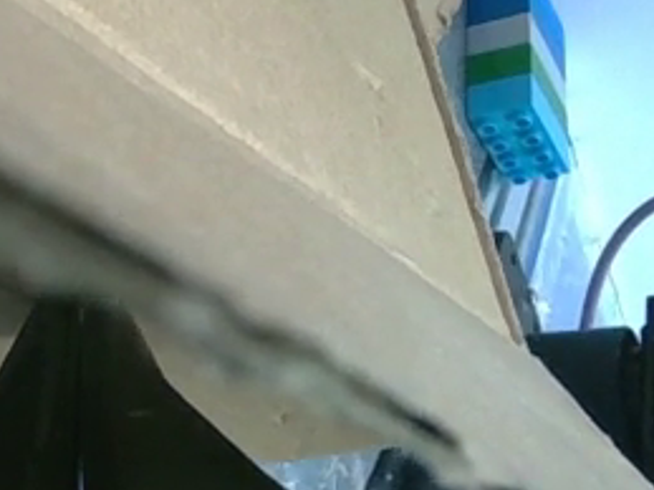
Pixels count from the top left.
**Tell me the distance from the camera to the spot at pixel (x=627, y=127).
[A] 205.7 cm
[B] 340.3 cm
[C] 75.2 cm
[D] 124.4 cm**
C

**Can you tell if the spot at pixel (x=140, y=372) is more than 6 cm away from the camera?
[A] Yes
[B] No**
A

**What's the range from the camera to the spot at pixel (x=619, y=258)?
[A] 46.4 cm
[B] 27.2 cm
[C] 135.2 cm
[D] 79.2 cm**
D

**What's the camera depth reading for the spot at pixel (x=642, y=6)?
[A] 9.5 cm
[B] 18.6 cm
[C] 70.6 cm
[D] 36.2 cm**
C

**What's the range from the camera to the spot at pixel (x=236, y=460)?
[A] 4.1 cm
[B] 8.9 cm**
B

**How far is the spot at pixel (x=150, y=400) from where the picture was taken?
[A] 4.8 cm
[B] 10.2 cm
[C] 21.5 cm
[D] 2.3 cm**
B

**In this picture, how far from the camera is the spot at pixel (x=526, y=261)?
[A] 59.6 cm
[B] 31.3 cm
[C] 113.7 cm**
A

